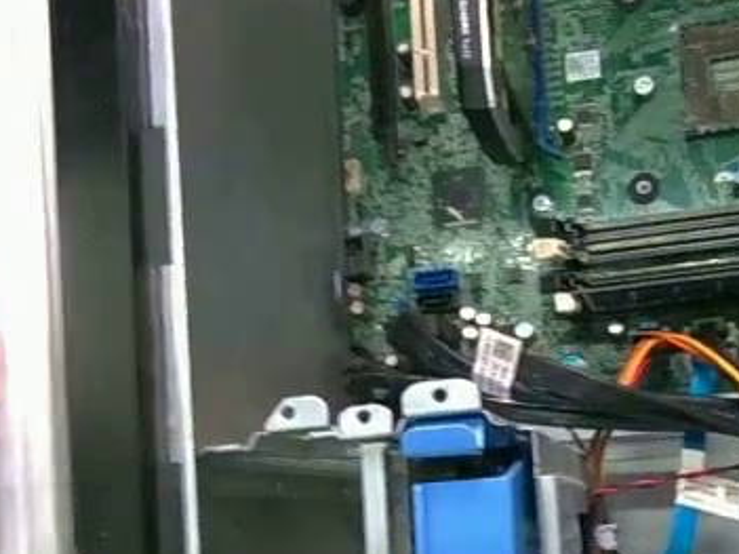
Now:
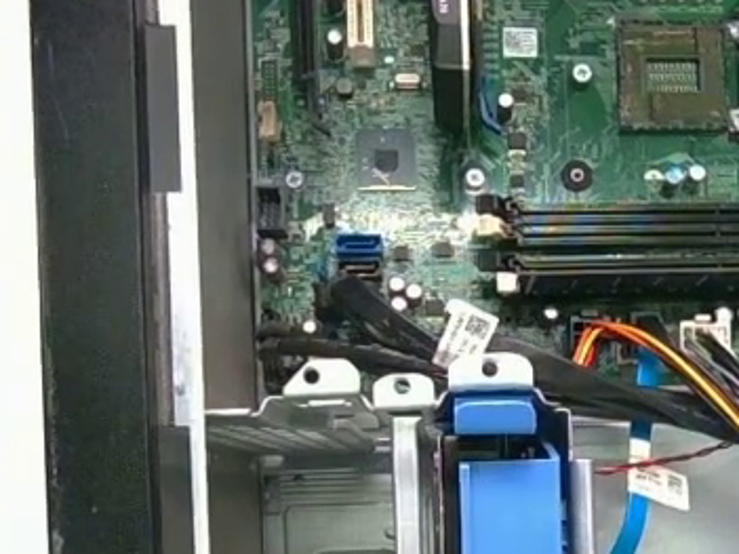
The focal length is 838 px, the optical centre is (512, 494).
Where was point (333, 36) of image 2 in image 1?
[404, 91]
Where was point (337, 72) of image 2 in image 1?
[414, 123]
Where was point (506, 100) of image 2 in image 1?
[565, 124]
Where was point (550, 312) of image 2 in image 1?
[615, 328]
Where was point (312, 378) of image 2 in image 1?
[289, 414]
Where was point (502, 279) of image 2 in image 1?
[560, 299]
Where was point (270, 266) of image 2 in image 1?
[356, 308]
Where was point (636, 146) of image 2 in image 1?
[704, 150]
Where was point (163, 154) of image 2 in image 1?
[155, 234]
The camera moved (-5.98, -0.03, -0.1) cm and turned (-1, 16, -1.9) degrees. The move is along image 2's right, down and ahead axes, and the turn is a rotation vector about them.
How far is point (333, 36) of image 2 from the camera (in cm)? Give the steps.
Match in image 1: (404, 91)
Lens distortion: small
Corrected for the turn = (404, 91) rotated by (1, -16, 1.9) degrees = (164, 33)
Parallax in x = 164 − 333 = -169 px
Pixels from centre = 164 − 512 = -348 px
Depth = (focal length × move right − pixels from centre × move ahead) / parallax = (838 × (-5.98) − (-348) × (-0.1)) / (-169) = (-5011.24 − 34.8) / (-169) = -5046.04 / (-169) = 29.9 cm
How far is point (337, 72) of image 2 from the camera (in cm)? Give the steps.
Match in image 1: (414, 123)
Lens distortion: small
Corrected for the turn = (414, 123) rotated by (1, -16, 1.9) degrees = (174, 69)
Parallax in x = 174 − 337 = -163 px
Pixels from centre = 174 − 512 = -338 px
Depth = (focal length × move right − pixels from centre × move ahead) / parallax = (838 × (-5.98) − (-338) × (-0.1)) / (-163) = (-5011.24 − 33.8) / (-163) = -5045.04 / (-163) = 31.0 cm
